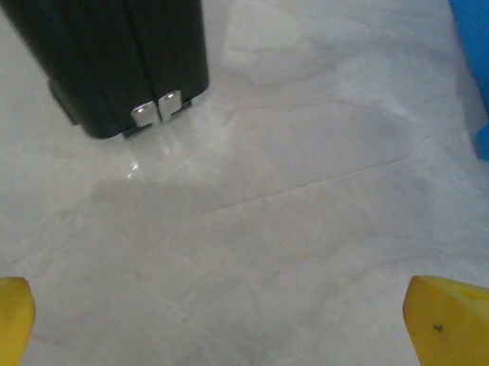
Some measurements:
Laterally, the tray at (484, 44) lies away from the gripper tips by 5.2 inches to the right.
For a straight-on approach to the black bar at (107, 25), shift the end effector 1.4 inches to the left and 2.3 inches up.
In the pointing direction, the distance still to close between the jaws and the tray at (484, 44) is 4.7 inches.
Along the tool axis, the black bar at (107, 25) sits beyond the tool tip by 2.3 inches.
